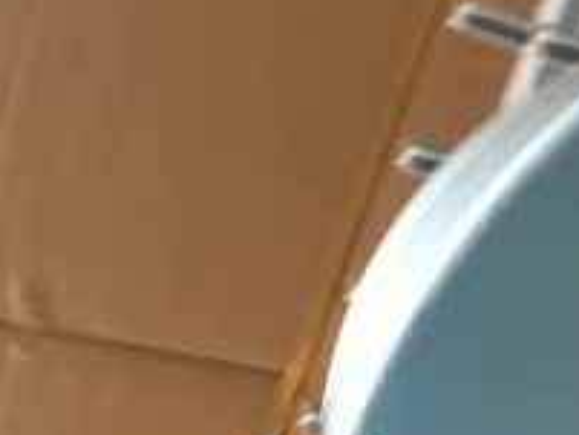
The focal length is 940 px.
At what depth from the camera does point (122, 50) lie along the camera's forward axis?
52.0cm

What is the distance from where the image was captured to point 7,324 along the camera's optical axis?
563 millimetres

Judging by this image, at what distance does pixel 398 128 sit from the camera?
1.861 ft

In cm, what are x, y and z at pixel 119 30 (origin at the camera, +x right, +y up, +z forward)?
(-9.4, 10.4, 51.5)

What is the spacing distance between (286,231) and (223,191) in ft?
0.162

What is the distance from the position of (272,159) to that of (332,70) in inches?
2.54

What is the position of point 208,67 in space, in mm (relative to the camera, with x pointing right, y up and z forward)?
(-46, 86, 535)

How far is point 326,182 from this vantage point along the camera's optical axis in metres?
0.579

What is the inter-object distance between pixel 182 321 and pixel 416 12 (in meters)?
0.237

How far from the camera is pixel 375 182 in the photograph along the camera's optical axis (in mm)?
583

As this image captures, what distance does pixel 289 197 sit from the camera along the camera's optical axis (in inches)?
22.71

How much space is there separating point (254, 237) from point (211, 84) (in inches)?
3.98

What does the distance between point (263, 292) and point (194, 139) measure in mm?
111

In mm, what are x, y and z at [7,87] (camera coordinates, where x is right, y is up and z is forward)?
(-155, 72, 512)

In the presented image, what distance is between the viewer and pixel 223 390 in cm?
61.5

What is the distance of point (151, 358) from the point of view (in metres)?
0.595

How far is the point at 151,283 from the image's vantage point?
57.5cm
